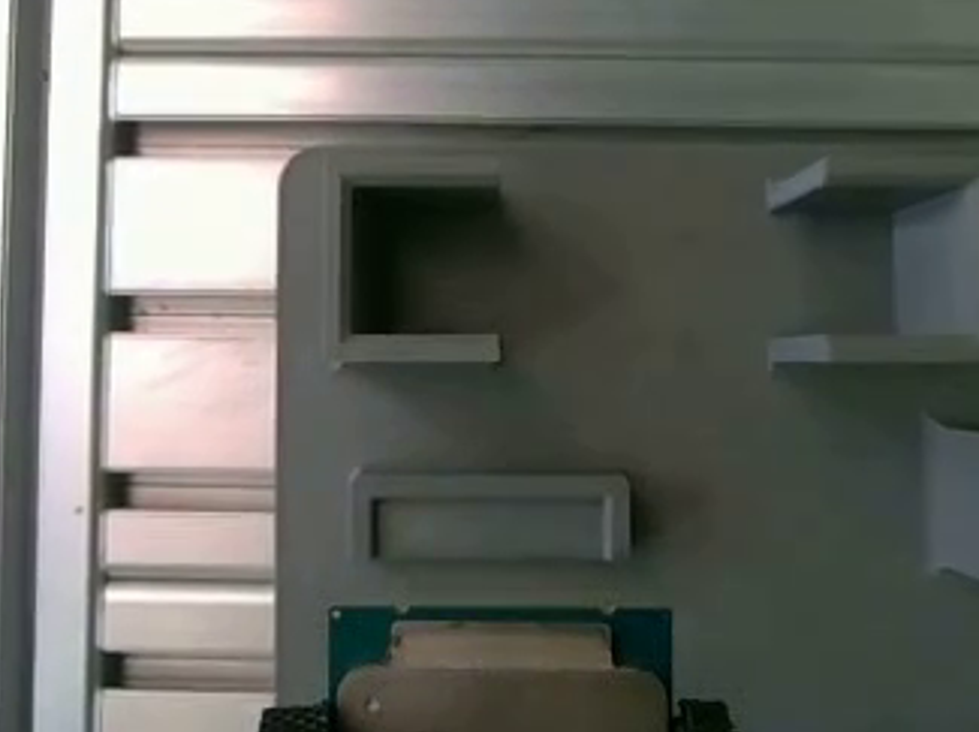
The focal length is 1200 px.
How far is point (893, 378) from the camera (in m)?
0.260
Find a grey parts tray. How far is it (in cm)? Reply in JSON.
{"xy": [911, 703], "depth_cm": 25.7}
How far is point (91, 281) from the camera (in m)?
0.271
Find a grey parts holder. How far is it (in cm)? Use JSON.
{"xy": [938, 200], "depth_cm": 23.6}
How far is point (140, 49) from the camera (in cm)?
27.6
